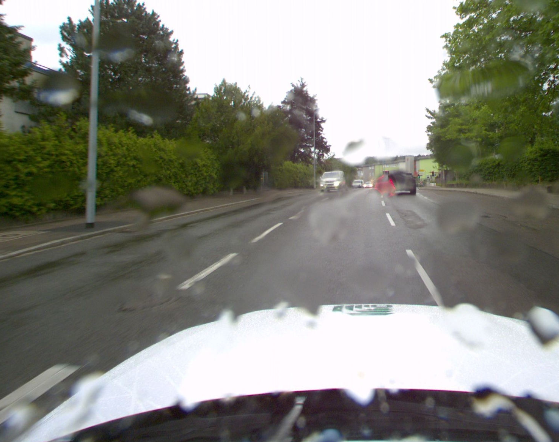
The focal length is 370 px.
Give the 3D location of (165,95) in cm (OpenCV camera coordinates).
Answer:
(-700, -793, 2448)

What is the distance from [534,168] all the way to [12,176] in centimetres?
2245

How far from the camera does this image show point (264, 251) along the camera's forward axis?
733cm

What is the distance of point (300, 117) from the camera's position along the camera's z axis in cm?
5220

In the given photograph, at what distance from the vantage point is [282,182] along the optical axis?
128ft

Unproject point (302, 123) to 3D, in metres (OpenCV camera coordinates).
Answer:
(3.29, -12.88, 48.92)

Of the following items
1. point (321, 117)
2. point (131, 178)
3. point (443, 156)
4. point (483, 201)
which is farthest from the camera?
point (443, 156)

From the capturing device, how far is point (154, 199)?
1922 centimetres

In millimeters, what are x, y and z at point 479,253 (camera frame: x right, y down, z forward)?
(3640, 616, 6256)

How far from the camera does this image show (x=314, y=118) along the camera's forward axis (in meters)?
50.8

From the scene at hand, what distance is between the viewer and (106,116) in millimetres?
21833

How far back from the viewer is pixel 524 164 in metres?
19.5

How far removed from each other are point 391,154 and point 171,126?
14475mm

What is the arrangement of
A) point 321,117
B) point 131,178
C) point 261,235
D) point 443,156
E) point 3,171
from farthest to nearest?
1. point 443,156
2. point 321,117
3. point 131,178
4. point 3,171
5. point 261,235

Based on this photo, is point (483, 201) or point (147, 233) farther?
point (483, 201)

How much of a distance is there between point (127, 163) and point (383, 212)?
10.6 metres

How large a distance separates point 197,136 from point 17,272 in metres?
20.4

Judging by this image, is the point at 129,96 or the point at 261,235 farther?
the point at 129,96

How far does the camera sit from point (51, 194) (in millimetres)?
13284

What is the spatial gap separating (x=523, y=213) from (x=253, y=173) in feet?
78.2

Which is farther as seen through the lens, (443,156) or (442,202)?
(443,156)

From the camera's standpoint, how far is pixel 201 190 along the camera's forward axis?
2312cm

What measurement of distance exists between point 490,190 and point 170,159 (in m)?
19.0
